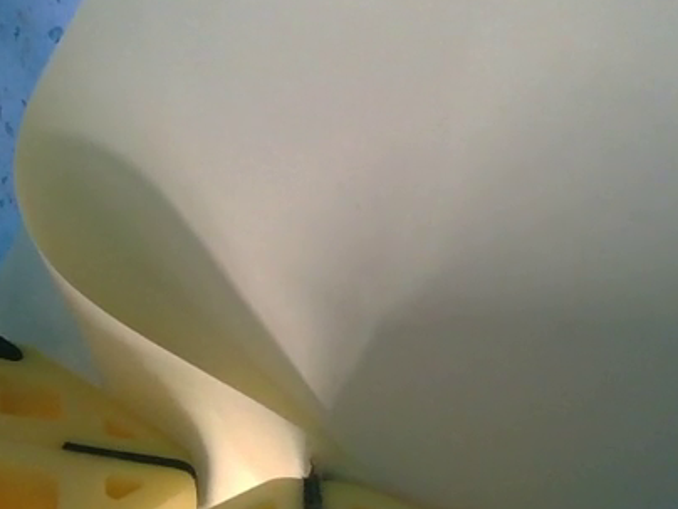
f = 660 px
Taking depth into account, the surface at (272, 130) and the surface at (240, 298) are 2.4 cm apart.
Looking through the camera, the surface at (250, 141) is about 8.2 cm away.
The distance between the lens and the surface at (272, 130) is 8.0 cm.
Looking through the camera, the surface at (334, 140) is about 7.5 cm away.
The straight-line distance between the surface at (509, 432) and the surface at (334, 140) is 3.8 cm.
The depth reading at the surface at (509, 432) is 7.3 cm.
